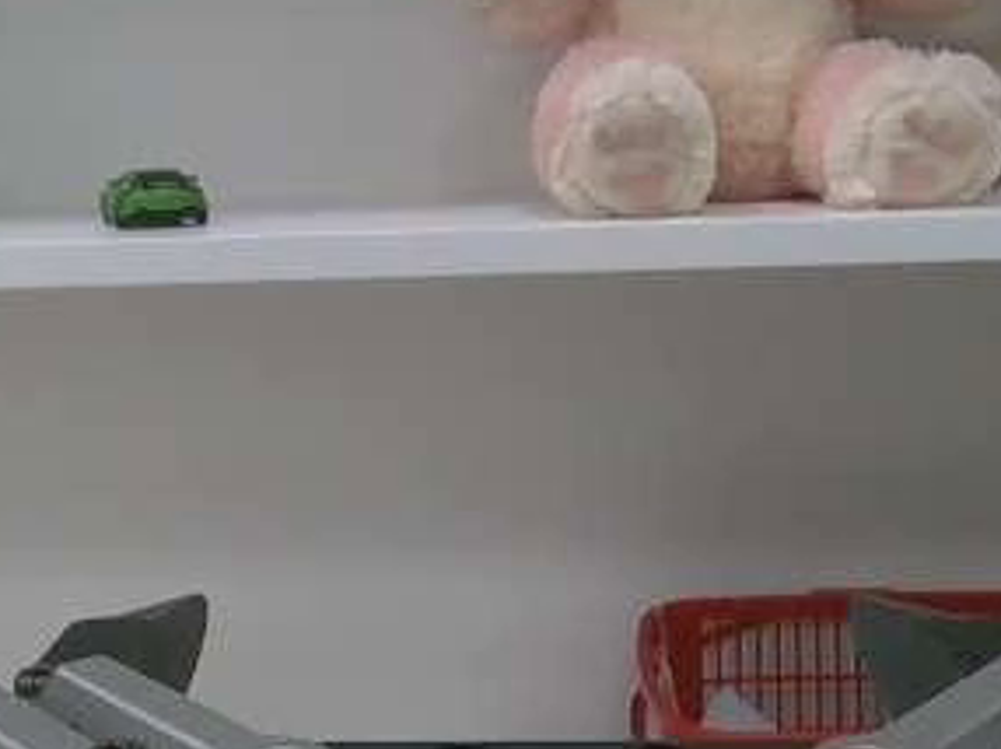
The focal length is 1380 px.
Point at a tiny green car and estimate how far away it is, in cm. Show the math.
Pixel: (141, 197)
Edge pixels: (103, 199), (204, 199)
Size in the image = 204 - 103 = 101 px
Physical size ≈ 4.3 cm
Distance = focal length · physical size / size in the image = 1380 · 4.3 / 101 = 58.8 cm
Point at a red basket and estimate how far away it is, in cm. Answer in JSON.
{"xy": [778, 652], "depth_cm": 76.5}
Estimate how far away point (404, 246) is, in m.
0.52
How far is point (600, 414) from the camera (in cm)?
76.5
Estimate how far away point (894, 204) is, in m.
0.54
